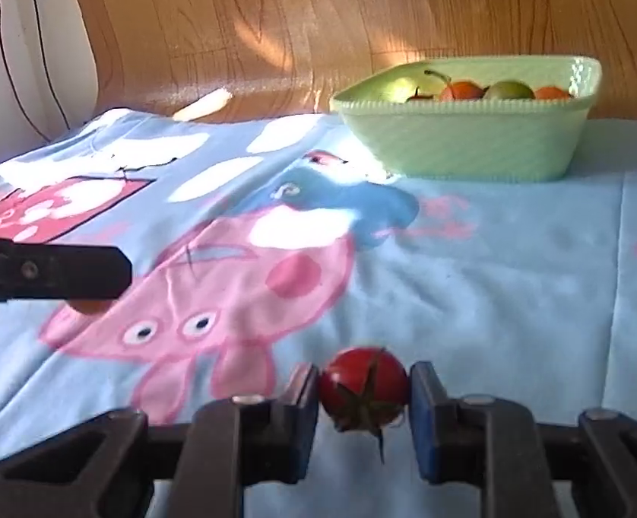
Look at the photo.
Input: Tell me the distance from the viewpoint to the surface at (350, 49).
[A] 54.1 centimeters [B] 113.0 centimeters [C] 25.9 centimeters
Output: A
Input: How much is the distance from the surface at (469, 260) to the surface at (602, 274)?
[A] 0.8 centimeters [B] 6.3 centimeters [C] 3.2 centimeters [D] 1.6 centimeters
Output: B
Input: how far away is the surface at (337, 220) from the camera in this shot
[A] 17.9 centimeters [B] 32.1 centimeters
Output: B
Input: What depth does the camera see the surface at (469, 260) at?
[A] 25.8 centimeters [B] 64.4 centimeters [C] 40.8 centimeters [D] 101.6 centimeters
Output: A
Input: Along the viewing direction, how far away is the surface at (602, 274)?
[A] 45.4 centimeters [B] 22.6 centimeters
Output: B
Input: For this image, determine the depth of the surface at (201, 197).
[A] 4.0 centimeters [B] 18.5 centimeters [C] 40.0 centimeters [D] 8.6 centimeters
Output: C
Input: If I'm looking through this camera, how far away is the surface at (495, 207)?
[A] 12.3 centimeters [B] 7.9 centimeters [C] 19.3 centimeters [D] 30.1 centimeters
Output: D
